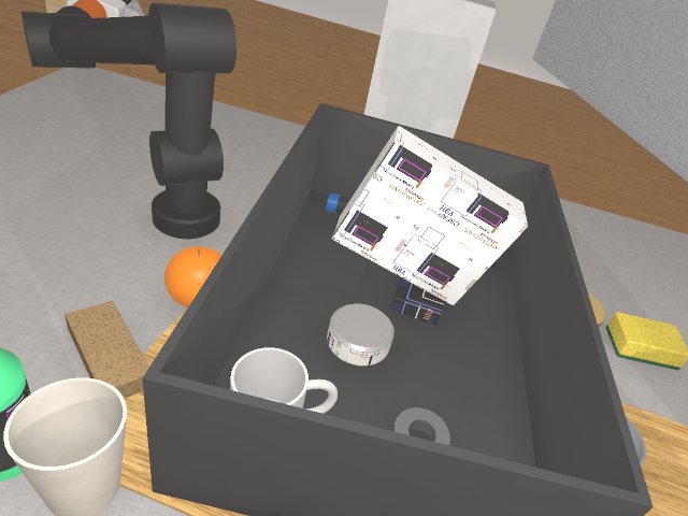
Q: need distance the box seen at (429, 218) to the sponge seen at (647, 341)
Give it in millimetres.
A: 399 millimetres
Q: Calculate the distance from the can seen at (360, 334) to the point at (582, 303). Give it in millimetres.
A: 267 millimetres
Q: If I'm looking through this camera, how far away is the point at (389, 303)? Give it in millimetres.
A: 758 millimetres
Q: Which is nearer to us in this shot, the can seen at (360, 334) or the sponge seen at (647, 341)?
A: the can
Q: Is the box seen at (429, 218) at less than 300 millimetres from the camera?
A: nope
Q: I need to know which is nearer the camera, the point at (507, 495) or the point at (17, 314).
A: the point at (507, 495)
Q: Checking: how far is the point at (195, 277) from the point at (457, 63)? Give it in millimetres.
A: 1358 millimetres
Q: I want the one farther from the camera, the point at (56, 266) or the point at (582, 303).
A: the point at (56, 266)
